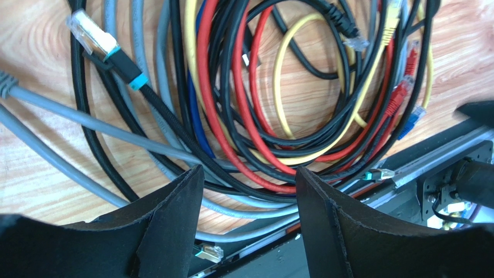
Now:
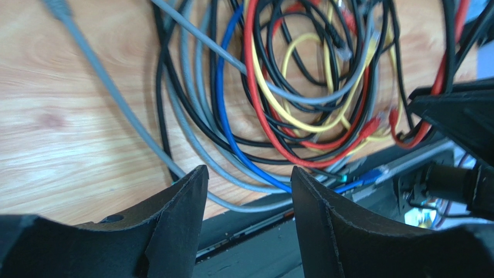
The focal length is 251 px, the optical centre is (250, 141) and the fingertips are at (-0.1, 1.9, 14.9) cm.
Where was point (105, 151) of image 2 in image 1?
[46, 189]
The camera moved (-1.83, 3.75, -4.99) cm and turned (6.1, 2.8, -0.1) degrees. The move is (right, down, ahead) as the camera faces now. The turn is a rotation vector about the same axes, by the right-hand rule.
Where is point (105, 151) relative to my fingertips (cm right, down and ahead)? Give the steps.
Same point in image 1: (46, 189)
Lens distortion: small
Without the rotation = (46, 189) rotated by (-6.1, -2.8, 0.1) degrees = (19, 220)
Shift in x = 19 − 105 = -86 px
Pixels from centre = 19 − 250 = -231 px
Depth = (focal length × move right − pixels from centre × move ahead) / shift = (251 × (-1.83) − (-231) × (-4.99)) / (-86) = (-459.33 − 1152.69) / (-86) = -1612.02 / (-86) = 18.7 cm
Right of the camera = (x − centre x) × depth / focal length = (105 − 250) × 18.7 / 251 = -10.8 cm
Down from the camera = (y − centre y) × depth / focal length = (151 − 141) × 18.7 / 251 = 0.7 cm
From the fingertips = (right, down, depth) − fingertips = (-10.8, 0.7, 18.7) − (-0.1, 1.9, 14.9) = (-10.7, -1.2, 3.8) cm
Would the fingertips close on that exact spot? no
